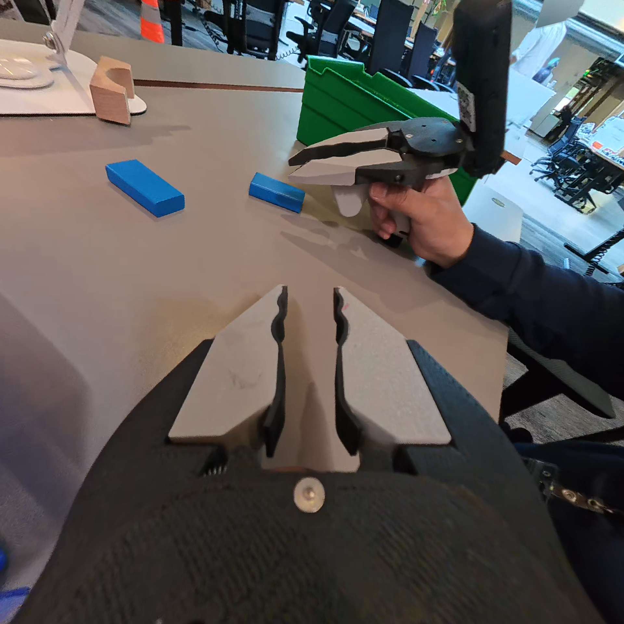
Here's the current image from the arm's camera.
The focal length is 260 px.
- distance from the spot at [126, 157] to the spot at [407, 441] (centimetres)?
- approximately 34.6 centimetres
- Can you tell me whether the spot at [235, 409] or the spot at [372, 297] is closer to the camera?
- the spot at [235, 409]
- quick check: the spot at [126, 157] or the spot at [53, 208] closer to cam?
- the spot at [53, 208]
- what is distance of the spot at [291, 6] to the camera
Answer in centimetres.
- approximately 368.1 centimetres
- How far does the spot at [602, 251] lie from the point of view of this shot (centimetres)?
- approximately 285.5 centimetres
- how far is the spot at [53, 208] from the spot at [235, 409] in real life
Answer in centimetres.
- approximately 24.3 centimetres
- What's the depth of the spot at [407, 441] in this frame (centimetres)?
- approximately 6.3 centimetres
